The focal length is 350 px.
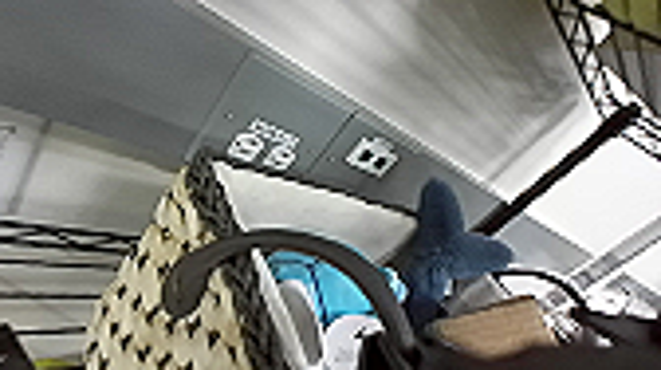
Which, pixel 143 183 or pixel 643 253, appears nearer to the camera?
pixel 143 183

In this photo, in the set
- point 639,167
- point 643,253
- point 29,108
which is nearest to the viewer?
point 29,108

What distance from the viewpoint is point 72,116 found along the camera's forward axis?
26.5cm

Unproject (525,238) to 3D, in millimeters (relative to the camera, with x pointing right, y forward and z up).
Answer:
(477, 841, -104)

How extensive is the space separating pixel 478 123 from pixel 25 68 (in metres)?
0.530

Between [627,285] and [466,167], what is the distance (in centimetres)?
235.0

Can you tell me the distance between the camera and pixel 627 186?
3.096ft

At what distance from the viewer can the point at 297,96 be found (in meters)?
0.328

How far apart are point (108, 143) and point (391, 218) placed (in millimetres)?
301

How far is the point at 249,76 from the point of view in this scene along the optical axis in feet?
0.976

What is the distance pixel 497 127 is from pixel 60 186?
1.925 feet

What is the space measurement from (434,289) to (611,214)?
1015mm

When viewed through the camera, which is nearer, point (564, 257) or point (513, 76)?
point (513, 76)

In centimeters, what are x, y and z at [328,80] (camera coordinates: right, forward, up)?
(0.3, 38.4, 12.4)

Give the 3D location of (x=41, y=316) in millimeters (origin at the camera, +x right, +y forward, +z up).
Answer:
(-385, 473, -165)

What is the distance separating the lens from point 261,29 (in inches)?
12.56

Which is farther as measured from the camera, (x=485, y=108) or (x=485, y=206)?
(x=485, y=206)

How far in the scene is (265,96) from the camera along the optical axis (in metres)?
0.315

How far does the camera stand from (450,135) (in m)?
0.531

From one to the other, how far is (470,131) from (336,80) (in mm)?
265

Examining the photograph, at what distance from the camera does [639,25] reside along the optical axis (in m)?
0.310

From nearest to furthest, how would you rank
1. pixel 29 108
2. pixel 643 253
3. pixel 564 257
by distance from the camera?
pixel 29 108
pixel 564 257
pixel 643 253

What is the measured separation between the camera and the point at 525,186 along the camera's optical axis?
0.742 meters
